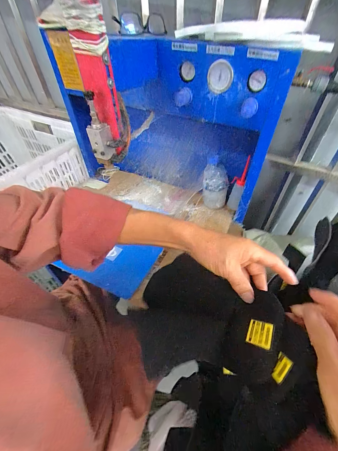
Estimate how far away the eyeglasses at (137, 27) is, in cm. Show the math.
Edge pixels: (112, 19), (164, 19)
Actual size ≈ 13.8 cm
Size in pixels = 164 - 112 = 52 px
Focal length ≈ 200 px
Distance from the camera = focal length · actual size / size in pixels = 200 · 13.8 / 52 = 53.1 cm
